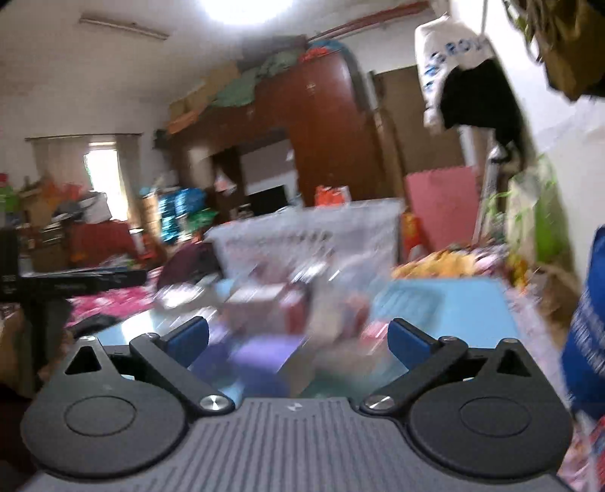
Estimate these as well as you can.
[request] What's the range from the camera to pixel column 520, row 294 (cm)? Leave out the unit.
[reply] 83.2
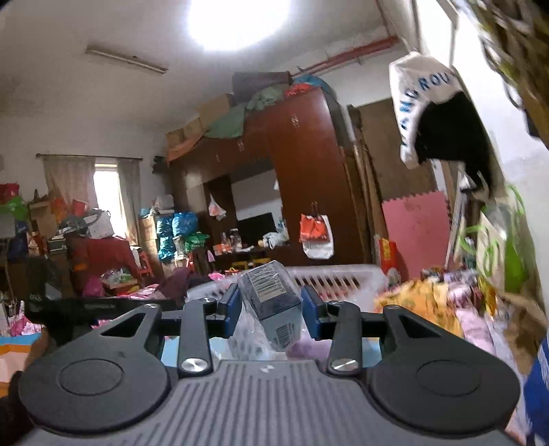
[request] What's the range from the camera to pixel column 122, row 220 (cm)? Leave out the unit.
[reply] 350.1
